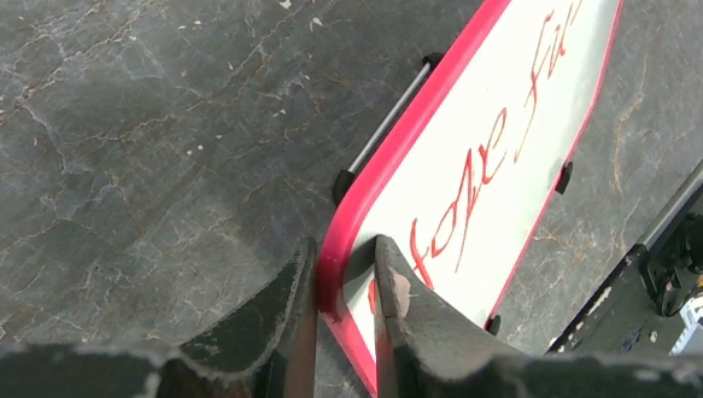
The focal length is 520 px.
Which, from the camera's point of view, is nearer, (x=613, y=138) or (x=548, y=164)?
(x=548, y=164)

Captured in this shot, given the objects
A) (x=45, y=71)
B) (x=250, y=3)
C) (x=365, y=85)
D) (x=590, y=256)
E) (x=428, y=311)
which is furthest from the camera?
(x=590, y=256)

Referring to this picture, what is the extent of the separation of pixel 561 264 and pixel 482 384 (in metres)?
0.48

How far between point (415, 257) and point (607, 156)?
430 millimetres

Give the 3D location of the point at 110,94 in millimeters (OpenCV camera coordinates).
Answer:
(-134, -58, 286)

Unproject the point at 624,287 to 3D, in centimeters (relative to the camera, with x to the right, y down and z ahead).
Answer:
(27.2, 8.8, 52.1)

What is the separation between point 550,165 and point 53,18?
0.32 metres

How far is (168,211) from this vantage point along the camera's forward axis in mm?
298

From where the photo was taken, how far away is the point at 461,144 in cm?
17.6

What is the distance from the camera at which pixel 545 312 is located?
18.12 inches

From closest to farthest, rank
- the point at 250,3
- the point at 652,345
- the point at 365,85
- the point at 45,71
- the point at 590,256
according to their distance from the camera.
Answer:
the point at 45,71, the point at 250,3, the point at 365,85, the point at 590,256, the point at 652,345

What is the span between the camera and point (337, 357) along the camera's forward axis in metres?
0.35

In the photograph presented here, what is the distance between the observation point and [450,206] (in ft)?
0.63

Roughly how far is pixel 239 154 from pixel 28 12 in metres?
0.13

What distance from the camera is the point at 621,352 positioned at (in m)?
0.51

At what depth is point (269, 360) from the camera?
6.8cm

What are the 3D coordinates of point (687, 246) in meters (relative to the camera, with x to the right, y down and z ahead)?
(0.370, 0.052, 0.570)

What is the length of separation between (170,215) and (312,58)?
5.63 inches

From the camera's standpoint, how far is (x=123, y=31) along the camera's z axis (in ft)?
0.96

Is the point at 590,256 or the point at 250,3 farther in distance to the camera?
the point at 590,256

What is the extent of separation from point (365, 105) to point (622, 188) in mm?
323

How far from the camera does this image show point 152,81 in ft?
0.98

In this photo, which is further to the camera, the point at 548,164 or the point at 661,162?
the point at 661,162
